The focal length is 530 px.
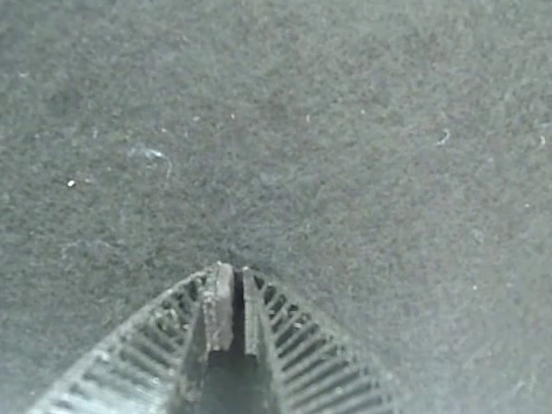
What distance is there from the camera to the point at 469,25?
135mm

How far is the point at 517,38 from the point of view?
0.135 meters

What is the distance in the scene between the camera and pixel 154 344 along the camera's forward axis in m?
0.105

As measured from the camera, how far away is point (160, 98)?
135 mm

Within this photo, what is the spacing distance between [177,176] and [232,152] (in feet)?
0.050

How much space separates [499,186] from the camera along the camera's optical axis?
0.135 metres

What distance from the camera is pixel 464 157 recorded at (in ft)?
0.444

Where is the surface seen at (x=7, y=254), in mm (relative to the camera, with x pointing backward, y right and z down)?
(-129, -66, 12)

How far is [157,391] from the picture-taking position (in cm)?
9.4

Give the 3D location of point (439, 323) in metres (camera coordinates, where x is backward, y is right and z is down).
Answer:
(-0.134, 0.040, 0.029)

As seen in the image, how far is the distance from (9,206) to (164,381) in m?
0.066

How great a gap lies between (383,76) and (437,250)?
4.6 centimetres

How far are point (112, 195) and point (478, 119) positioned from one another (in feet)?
0.306

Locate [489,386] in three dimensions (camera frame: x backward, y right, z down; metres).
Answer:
(-0.133, 0.052, 0.044)

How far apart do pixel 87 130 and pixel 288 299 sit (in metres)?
0.067

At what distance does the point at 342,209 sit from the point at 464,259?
3.2cm

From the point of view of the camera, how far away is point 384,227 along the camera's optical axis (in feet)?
0.440

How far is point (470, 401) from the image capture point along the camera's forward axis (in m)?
0.133
